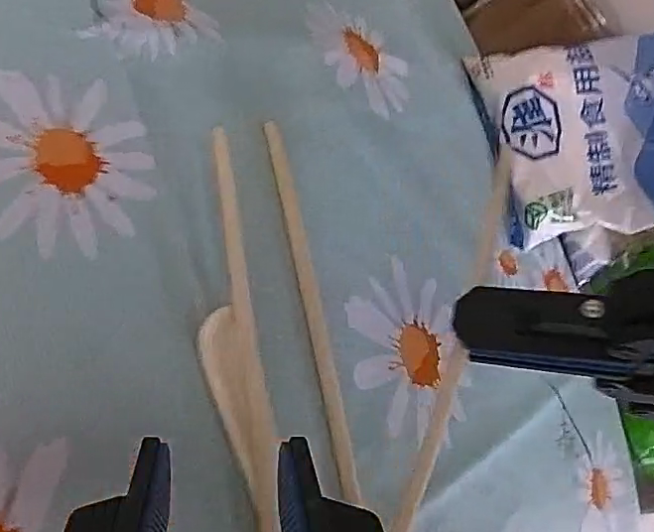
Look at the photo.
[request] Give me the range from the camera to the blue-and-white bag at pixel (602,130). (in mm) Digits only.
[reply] 303
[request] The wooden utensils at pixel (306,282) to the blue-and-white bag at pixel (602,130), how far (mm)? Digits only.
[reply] 211
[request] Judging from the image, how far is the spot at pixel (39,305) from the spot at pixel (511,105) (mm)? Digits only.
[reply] 257
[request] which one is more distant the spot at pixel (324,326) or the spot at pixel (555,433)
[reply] spot at pixel (555,433)
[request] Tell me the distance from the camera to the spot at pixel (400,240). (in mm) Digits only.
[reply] 228
